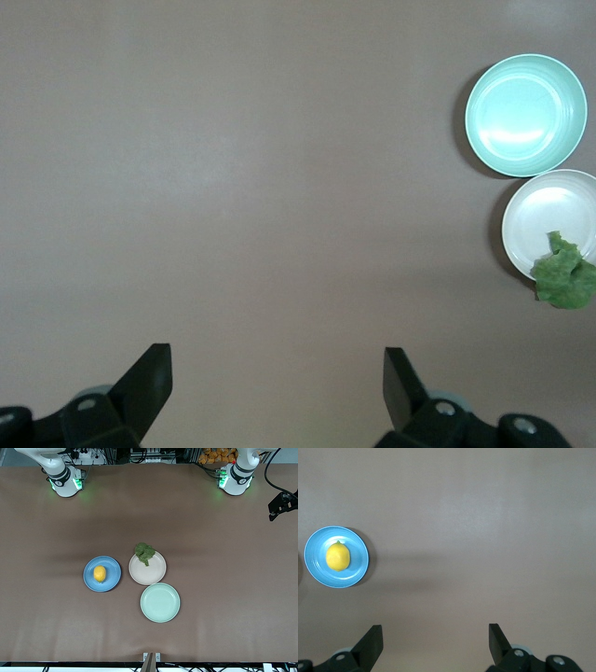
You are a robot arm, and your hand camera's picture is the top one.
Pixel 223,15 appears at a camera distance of 61.4 centimeters.
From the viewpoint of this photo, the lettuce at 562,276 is 61.5 centimeters away.
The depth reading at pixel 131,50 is 62.4 centimeters.
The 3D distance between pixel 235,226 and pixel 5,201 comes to 42.6 centimeters.
